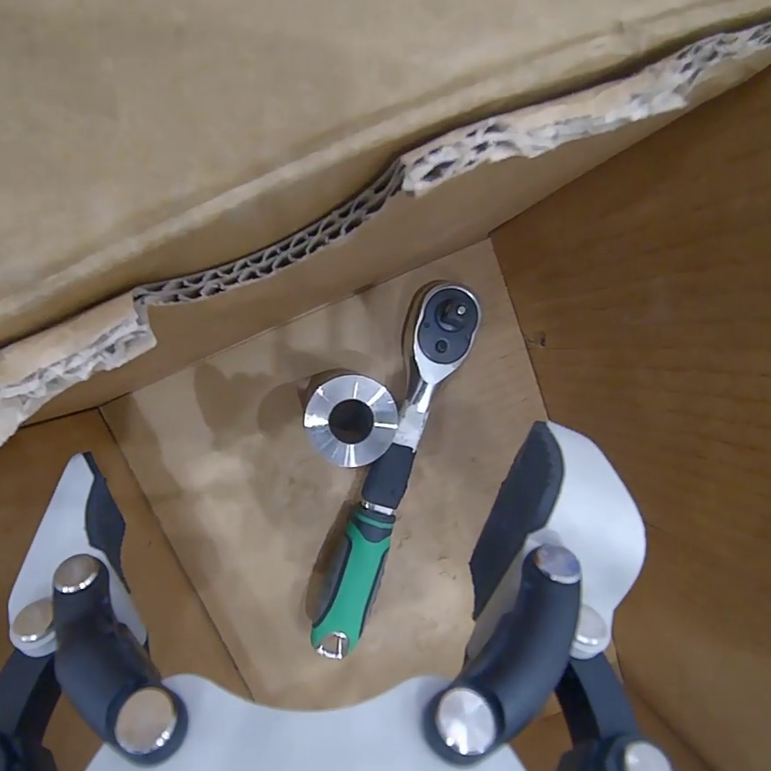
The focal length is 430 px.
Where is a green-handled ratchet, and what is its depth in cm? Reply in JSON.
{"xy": [442, 324], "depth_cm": 21.0}
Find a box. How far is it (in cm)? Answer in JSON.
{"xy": [662, 197], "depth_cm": 12.1}
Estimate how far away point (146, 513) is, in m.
0.23
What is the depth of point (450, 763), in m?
0.06
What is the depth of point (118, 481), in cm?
22.0
